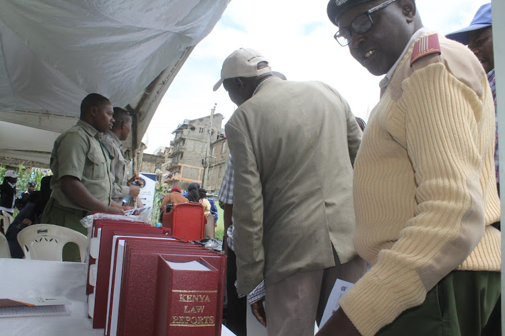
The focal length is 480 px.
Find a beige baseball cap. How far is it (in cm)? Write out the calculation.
Pixel: (242, 65)
Edges: (214, 85), (264, 57)
Size in the image = sqrt((264 - 214)^2 + (85 - 57)^2) = 57 px
True size: about 22.9 cm
Depth = focal length * true size / size in the image = 480 * 22.9 / 57 = 192.8 cm
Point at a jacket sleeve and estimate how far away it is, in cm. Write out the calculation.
Pixel: (246, 211)
Edges: (239, 129), (251, 290)
Size in the image = sqrt((251 - 239)^2 + (290 - 129)^2) = 161 px
True size: about 55.4 cm
Depth = focal length * true size / size in the image = 480 * 55.4 / 161 = 165.2 cm
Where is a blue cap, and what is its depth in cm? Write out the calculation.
Pixel: (474, 24)
Edges: (454, 40), (490, 10)
Size in the image = sqrt((490 - 454)^2 + (40 - 10)^2) = 47 px
True size: about 17.8 cm
Depth = focal length * true size / size in the image = 480 * 17.8 / 47 = 181.8 cm
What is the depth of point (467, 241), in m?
0.90
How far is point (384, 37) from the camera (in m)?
1.18
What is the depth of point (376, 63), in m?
1.21
